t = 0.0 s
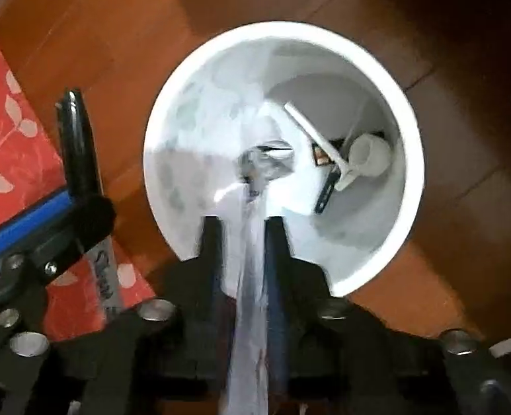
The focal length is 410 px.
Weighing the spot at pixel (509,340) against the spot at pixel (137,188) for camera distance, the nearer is the spot at pixel (509,340).
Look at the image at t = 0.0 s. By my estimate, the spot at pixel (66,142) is fourteen centimetres from the camera.
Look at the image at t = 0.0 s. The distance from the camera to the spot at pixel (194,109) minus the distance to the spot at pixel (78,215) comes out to sixteen centimetres.
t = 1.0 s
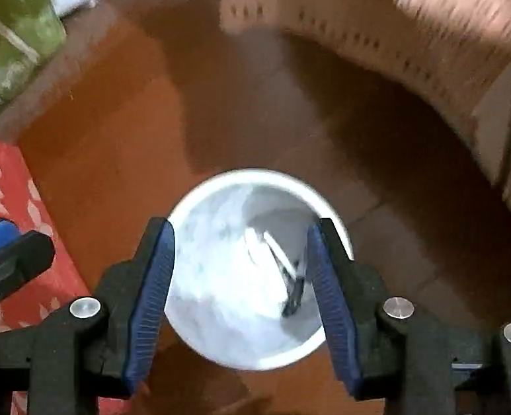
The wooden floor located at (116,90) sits sixty-five centimetres from the camera.
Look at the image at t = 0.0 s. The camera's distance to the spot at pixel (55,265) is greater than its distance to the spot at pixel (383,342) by five centimetres.
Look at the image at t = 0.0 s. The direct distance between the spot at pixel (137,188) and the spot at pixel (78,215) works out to thirty-eight centimetres.
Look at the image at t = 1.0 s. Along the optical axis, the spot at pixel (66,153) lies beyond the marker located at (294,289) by fourteen centimetres.
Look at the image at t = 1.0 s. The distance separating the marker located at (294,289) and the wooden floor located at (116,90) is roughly forty-four centimetres.
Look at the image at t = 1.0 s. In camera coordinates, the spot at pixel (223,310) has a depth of forty-nine centimetres.
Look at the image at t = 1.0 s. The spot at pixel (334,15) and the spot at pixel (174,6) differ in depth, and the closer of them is the spot at pixel (334,15).
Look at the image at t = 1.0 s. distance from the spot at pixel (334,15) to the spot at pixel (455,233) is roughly thirty-seven centimetres
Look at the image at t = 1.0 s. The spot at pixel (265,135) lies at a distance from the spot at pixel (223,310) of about twenty-five centimetres.
